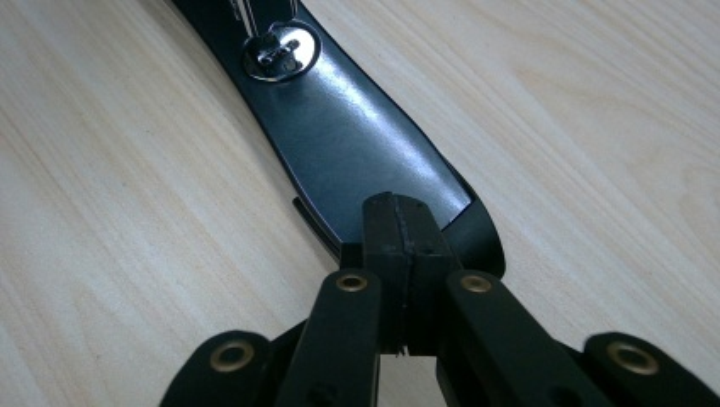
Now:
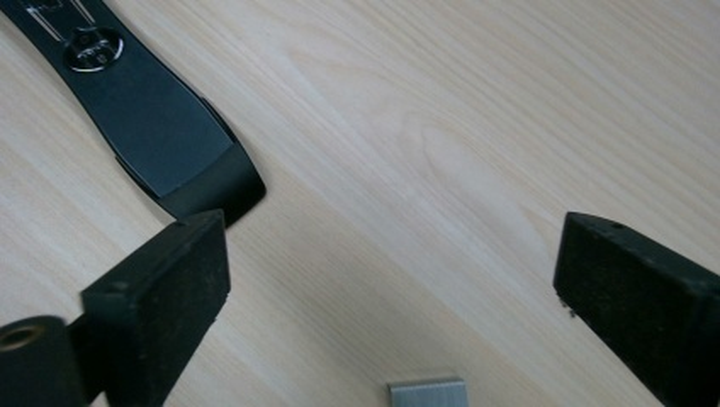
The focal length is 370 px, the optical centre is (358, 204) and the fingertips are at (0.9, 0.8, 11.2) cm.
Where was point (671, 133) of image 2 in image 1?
out of view
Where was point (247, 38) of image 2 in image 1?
[460, 48]
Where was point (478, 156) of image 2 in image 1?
out of view
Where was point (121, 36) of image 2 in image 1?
[315, 37]
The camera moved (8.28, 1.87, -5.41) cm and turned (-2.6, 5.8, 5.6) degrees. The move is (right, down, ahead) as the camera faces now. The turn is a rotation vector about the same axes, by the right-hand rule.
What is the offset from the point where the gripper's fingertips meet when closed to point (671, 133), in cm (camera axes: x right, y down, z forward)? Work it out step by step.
In image 1: out of view, so can't triangulate
Estimated depth ≈ 22.1 cm
Right of the camera ≈ 18.9 cm
Down from the camera ≈ -4.3 cm
Offset = (right, down, depth) − fingertips = (18.9, -4.3, 22.1) − (0.9, 0.8, 11.2) = (18.0, -5.1, 10.9) cm
If I closed now, would that point be between the fingertips? no
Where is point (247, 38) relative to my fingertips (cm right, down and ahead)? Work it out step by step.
In image 1: (460, 48)
Lens distortion: small
With the camera's turn undone = (460, 48) rotated by (2.6, -5.8, -5.6) degrees = (406, 24)
Shift in x = 406 − 247 = 159 px
Pixels from centre = 406 − 358 = 48 px
Depth = (focal length × move right − pixels from centre × move ahead) / shift = (370 × 8.28 − 48 × (-5.41)) / 159 = (3063.6 − (-259.68)) / 159 = 3323.28 / 159 = 20.9 cm
Right of the camera = (x − centre x) × depth / focal length = (247 − 358) × 20.9 / 370 = -6.3 cm
Down from the camera = (y − centre y) × depth / focal length = (38 − 204) × 20.9 / 370 = -9.4 cm
Offset = (right, down, depth) − fingertips = (-6.3, -9.4, 20.9) − (0.9, 0.8, 11.2) = (-7.2, -10.2, 9.7) cm
If I closed now, would that point be between the fingertips? no
